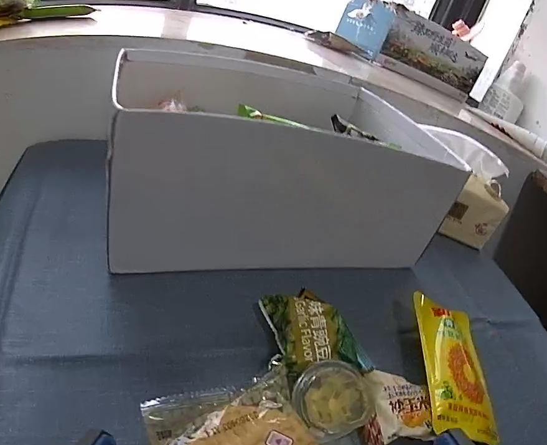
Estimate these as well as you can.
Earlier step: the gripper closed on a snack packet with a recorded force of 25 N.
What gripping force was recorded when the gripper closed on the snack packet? The recorded gripping force was 25 N.
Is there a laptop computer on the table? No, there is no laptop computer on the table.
Which is more close to camera, the spot at [303, 299] or the spot at [99, 194]? The spot at [303, 299]
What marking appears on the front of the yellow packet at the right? The yellow packet bears a round orange-red design resembling a sunflower.
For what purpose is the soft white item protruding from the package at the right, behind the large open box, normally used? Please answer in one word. Wiping
